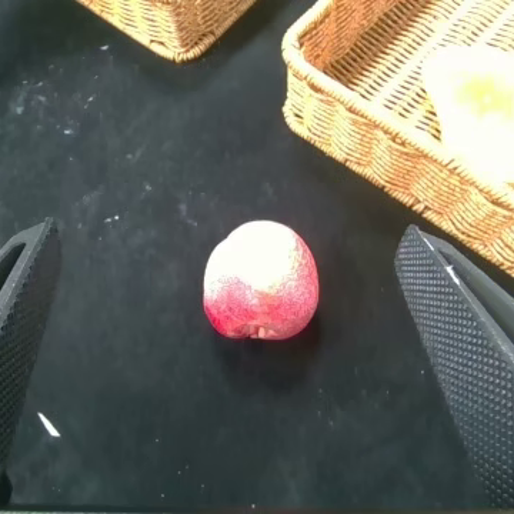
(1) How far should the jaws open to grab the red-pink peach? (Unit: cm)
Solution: 6.6 cm
